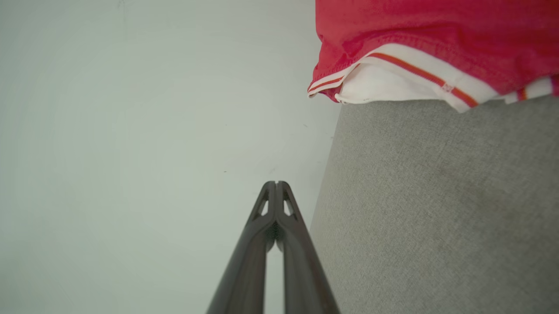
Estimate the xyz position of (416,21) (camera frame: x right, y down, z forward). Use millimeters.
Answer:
(73, -72, 110)

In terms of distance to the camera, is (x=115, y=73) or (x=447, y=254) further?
(x=115, y=73)

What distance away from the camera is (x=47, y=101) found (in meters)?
0.396

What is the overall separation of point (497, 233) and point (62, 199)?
2.280 feet

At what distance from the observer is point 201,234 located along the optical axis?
469mm

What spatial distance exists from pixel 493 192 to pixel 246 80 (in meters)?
0.363

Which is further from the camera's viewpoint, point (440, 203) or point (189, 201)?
point (189, 201)

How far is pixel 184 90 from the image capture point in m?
0.385

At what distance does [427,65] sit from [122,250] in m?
0.618

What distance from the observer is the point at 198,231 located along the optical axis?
466 mm

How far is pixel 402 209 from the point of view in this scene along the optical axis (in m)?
0.198

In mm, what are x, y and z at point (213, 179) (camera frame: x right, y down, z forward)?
(-131, 45, 434)

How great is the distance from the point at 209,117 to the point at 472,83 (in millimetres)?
376

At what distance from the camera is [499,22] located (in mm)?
83

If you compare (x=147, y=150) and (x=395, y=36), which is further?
(x=147, y=150)

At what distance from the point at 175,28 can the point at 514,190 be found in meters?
0.457

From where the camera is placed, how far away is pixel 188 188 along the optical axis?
437mm

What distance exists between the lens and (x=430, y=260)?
163mm

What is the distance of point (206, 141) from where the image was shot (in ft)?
1.352

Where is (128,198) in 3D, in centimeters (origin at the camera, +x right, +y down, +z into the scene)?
(-31.0, 8.5, 43.8)

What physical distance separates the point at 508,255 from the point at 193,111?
0.424 m
